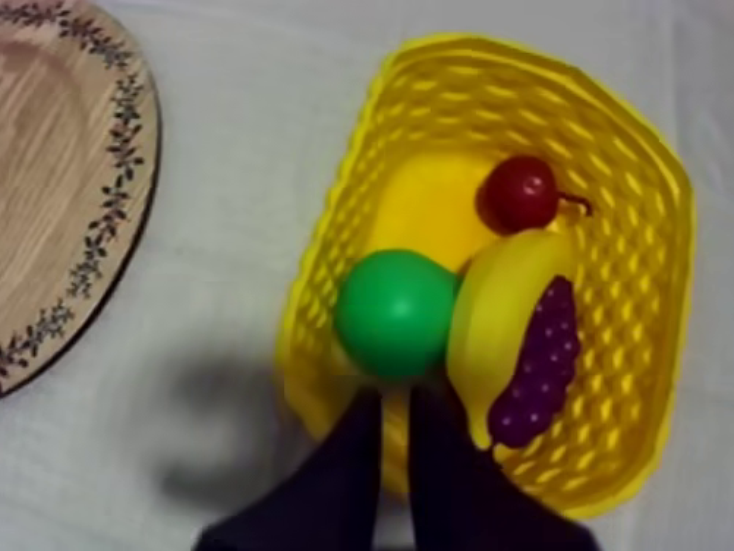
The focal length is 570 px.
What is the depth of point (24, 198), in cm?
28.3
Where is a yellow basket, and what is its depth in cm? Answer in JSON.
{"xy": [475, 101], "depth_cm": 30.2}
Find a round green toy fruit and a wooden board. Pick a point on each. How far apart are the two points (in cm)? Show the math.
Round green toy fruit: at (396, 302), depth ≈ 26.4 cm
Wooden board: at (34, 107), depth ≈ 29.8 cm
Difference across the image ≈ 26.9 cm
Depth difference = 29.8 − 26.4 = 3.4 cm
Distance = √(difference across the image² + depth difference²) = √(26.9² + 3.4²) = 27.1 cm
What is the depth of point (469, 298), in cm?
27.0
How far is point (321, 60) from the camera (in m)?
0.35
